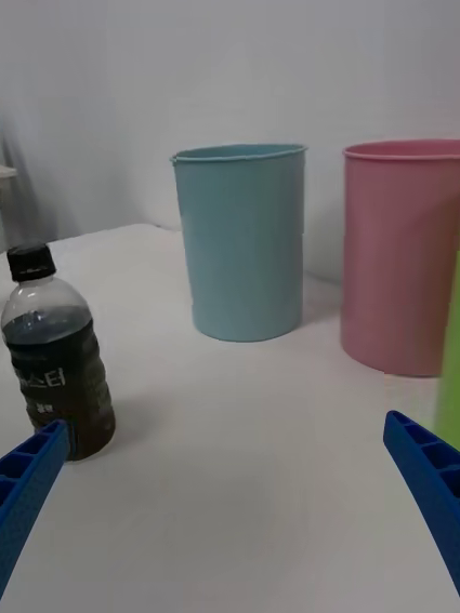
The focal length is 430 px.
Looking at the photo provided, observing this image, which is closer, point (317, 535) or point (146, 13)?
point (317, 535)

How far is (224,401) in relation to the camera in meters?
0.428

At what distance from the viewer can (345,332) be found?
492 mm

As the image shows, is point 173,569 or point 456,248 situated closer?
point 173,569

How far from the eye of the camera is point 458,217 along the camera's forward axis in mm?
363

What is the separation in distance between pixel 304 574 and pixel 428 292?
265 mm

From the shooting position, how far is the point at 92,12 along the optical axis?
1002 millimetres

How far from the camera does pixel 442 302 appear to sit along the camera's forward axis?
401mm

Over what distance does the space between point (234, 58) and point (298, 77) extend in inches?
5.71

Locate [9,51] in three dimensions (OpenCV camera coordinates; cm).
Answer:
(-82.3, -95.3, 155.7)

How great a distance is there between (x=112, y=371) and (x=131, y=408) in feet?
0.256

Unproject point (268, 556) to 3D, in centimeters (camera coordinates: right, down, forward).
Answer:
(2.5, 16.4, 27.6)

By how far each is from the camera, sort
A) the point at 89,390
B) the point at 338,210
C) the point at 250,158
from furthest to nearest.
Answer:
the point at 338,210
the point at 250,158
the point at 89,390

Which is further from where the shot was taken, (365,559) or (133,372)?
(133,372)

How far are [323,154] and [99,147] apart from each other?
2.690ft

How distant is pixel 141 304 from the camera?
2.167 ft

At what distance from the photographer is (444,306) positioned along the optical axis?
402 mm

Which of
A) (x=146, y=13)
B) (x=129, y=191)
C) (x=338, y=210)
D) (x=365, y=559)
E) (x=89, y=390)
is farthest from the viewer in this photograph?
(x=129, y=191)

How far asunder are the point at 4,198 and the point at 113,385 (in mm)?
2394

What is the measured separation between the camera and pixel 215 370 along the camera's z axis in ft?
1.572

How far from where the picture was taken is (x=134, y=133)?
3.380 ft

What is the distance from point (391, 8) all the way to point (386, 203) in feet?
0.897

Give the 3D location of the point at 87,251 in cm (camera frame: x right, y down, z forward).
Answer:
(-31.8, -12.3, 94.3)
